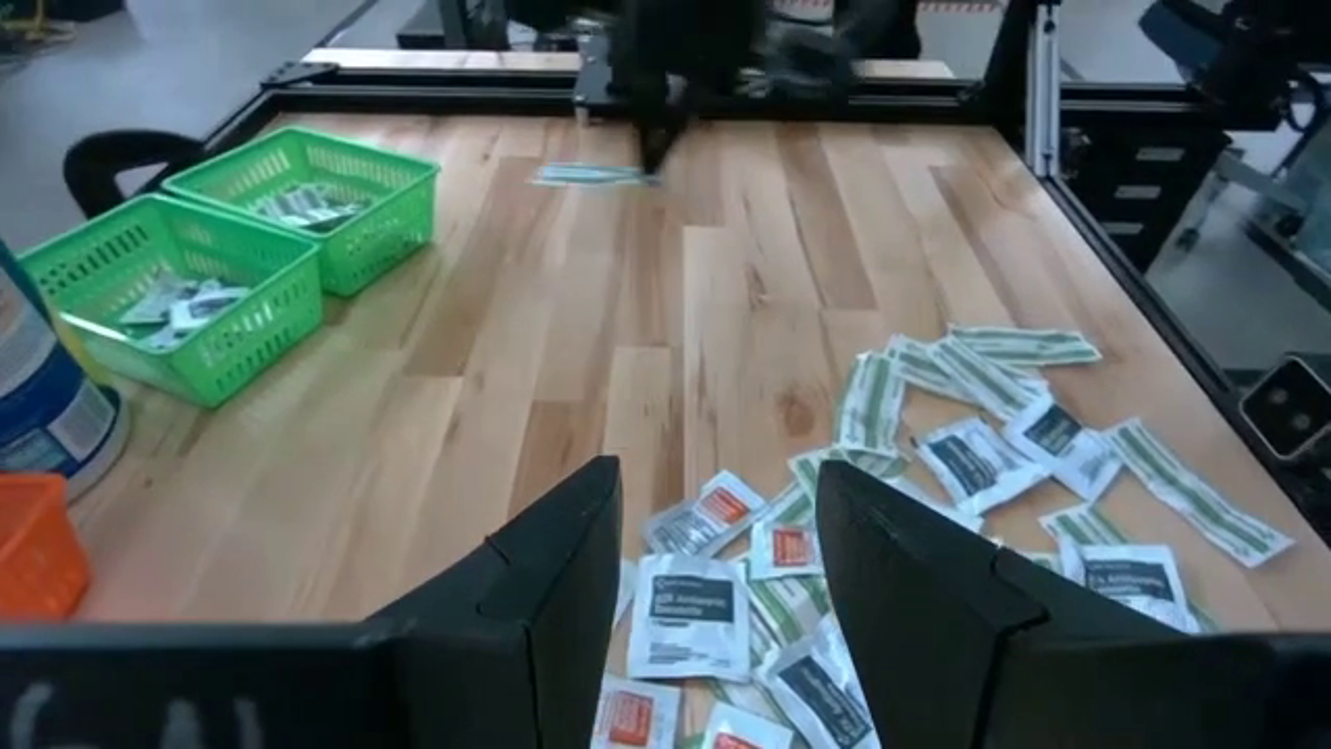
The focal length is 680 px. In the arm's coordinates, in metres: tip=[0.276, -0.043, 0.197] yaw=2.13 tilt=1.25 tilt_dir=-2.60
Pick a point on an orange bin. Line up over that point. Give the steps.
Orange bin: pixel (44, 558)
Spot straight below the gripper: below the picture
Offset right in the picture ≈ -0.262 m
Offset up in the picture ≈ 0.098 m
Picture right, in the arm's axes = (cos(yaw), sin(yaw)) = (cos(2.13), sin(2.13)) = (-0.531, 0.848)
Picture up, in the arm's axes = (-sin(yaw), cos(yaw)) = (-0.848, -0.531)
Move = offset right * picture right + offset up * picture up = -0.262 * (-0.531, 0.848) + 0.098 * (-0.848, -0.531) = (0.056, -0.274) m
Goal = tip + move = (0.276, -0.043) + (0.056, -0.274) = (0.332, -0.317) m
Length of the move = sqrt(0.056^2 + (-0.274)^2) = 0.280 m
Lined up before the move (within 0.02 m)? 0.280 >= 0.02, so no
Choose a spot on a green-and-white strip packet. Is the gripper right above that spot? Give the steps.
Green-and-white strip packet: pixel (1232, 529)
Spot straight below the gripper: below the picture
Offset right in the picture ≈ 0.279 m
Offset up in the picture ≈ 0.144 m
Picture right, in the arm's axes = (cos(yaw), sin(yaw)) = (cos(2.13), sin(2.13)) = (-0.531, 0.848)
Picture up, in the arm's axes = (-sin(yaw), cos(yaw)) = (-0.848, -0.531)
Move = offset right * picture right + offset up * picture up = 0.279 * (-0.531, 0.848) + 0.144 * (-0.848, -0.531) = (-0.270, 0.160) m
Goal = tip + move = (0.276, -0.043) + (-0.270, 0.160) = (0.006, 0.117) m
Length of the move = sqrt((-0.270)^2 + 0.160^2) = 0.314 m
Lined up (within 0.02 m)? 0.314 >= 0.02, so no
